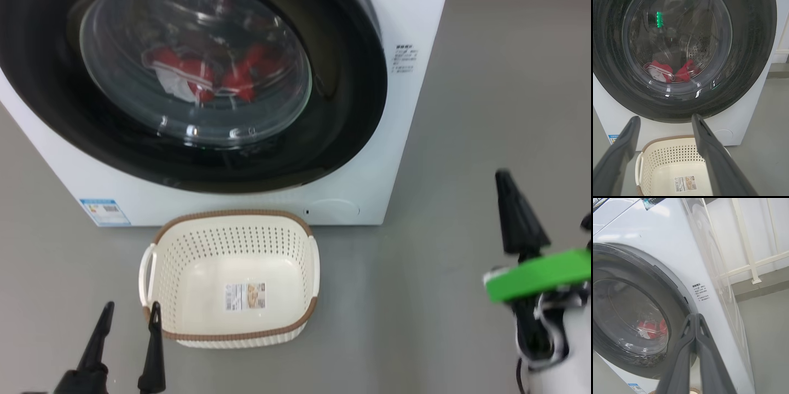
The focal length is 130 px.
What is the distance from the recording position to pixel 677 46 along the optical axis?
424 mm

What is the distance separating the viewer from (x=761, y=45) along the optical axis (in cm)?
34.3

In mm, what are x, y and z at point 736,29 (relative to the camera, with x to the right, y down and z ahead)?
(108, -164, 330)

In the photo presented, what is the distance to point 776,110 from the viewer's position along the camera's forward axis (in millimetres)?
891

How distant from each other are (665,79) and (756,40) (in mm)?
286

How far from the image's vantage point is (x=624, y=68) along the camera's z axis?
0.35 m

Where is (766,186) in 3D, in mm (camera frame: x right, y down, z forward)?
(262, 311, 501)

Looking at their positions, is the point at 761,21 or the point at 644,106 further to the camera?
the point at 644,106

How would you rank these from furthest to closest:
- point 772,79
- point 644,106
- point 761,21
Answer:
point 772,79, point 644,106, point 761,21

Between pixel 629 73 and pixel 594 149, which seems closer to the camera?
pixel 629 73

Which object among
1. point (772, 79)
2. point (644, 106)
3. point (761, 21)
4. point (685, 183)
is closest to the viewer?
point (761, 21)

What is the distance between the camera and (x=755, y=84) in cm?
45.5

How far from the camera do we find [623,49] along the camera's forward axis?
33.4 cm

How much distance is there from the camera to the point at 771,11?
0.29 metres

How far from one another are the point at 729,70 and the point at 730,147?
0.39 m

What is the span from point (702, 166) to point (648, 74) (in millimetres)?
407

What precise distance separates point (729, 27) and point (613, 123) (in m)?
0.48

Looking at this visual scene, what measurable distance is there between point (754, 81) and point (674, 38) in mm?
263

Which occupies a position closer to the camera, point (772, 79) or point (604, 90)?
point (604, 90)

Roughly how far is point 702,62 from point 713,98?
133 millimetres

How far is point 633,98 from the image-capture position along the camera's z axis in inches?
14.70

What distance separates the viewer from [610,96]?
38.7 cm

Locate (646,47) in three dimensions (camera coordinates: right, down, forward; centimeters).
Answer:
(-13.8, -15.9, 39.7)
